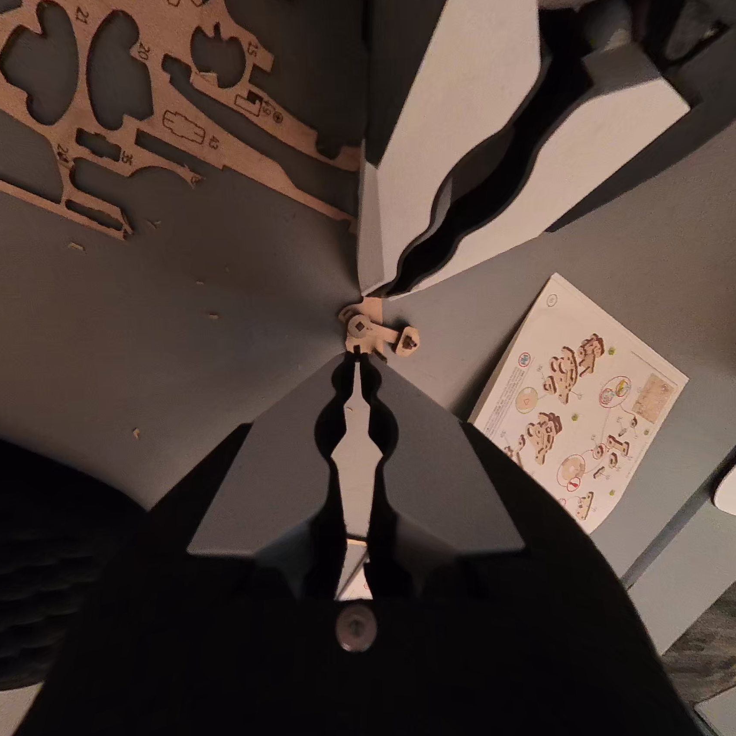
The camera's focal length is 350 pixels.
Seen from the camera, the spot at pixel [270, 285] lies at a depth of 0.15 m.
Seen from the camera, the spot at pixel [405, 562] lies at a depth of 0.07 m.
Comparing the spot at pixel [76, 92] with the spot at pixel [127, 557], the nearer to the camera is the spot at pixel [127, 557].
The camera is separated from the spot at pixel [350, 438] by 0.18 m.
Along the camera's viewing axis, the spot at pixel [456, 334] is 0.18 m out.
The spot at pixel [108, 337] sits 0.14 m from the camera.
